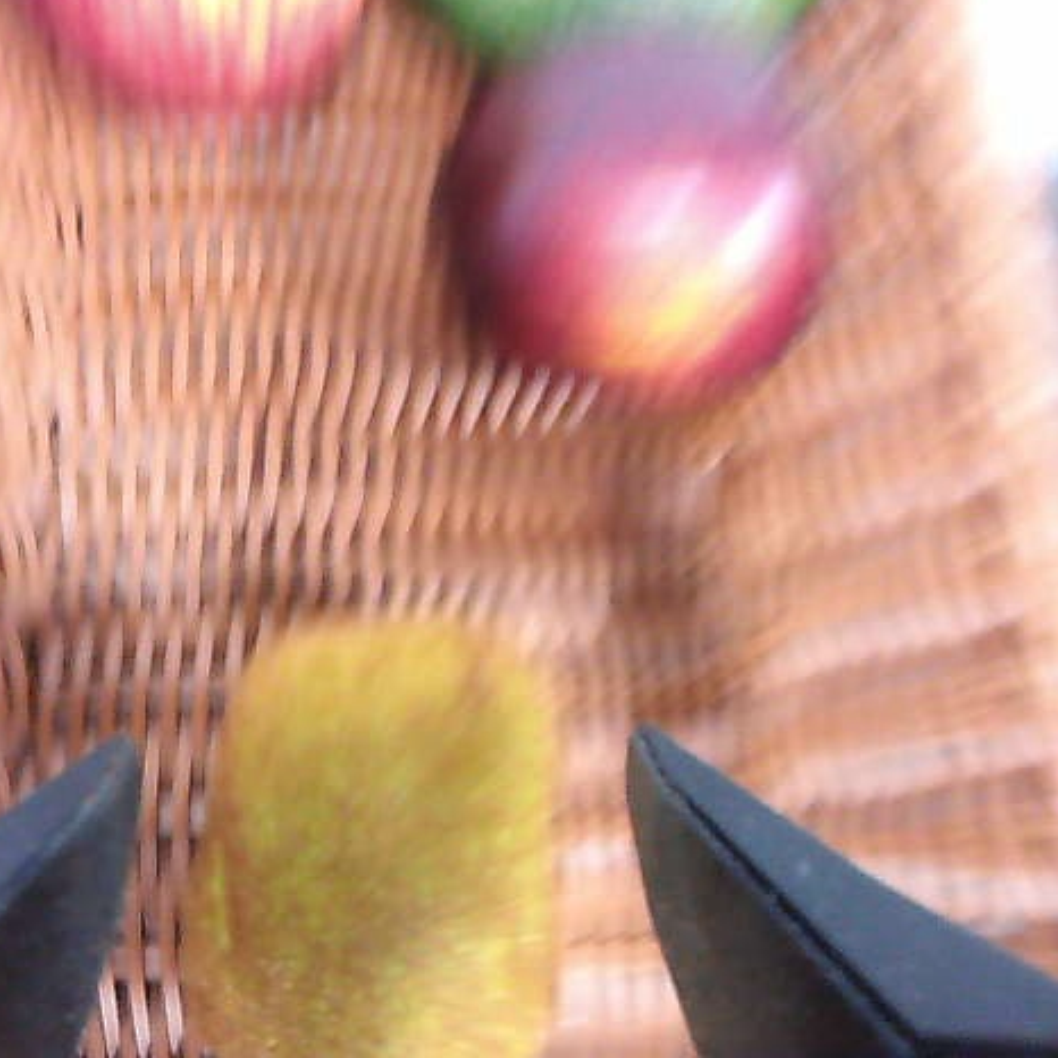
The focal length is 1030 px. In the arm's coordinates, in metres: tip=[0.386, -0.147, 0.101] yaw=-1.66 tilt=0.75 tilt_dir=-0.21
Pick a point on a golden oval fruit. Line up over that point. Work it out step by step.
Golden oval fruit: pixel (375, 841)
Spot straight below the gripper: (380, 783)
Offset right in the image ≈ 0.000 m
Offset up in the image ≈ -0.007 m
Image right, in the arm's axes = (cos(yaw), sin(yaw)) = (cos(-1.66), sin(-1.66)) = (-0.089, -0.996)
Image up, in the arm's axes = (-sin(yaw), cos(yaw)) = (0.996, -0.089)
Move = offset right × image right + offset up × image up = 0.000 × (-0.089, -0.996) + (-0.007) × (0.996, -0.089) = (-0.007, 0.001) m
New position = tip + move = (0.386, -0.147) + (-0.007, 0.001) = (0.379, -0.146) m
Distance to move = √((-0.007)² + 0.001²) = 0.007 m
Lined up to begin with (within 0.02 m)? 0.007 < 0.02, so yes
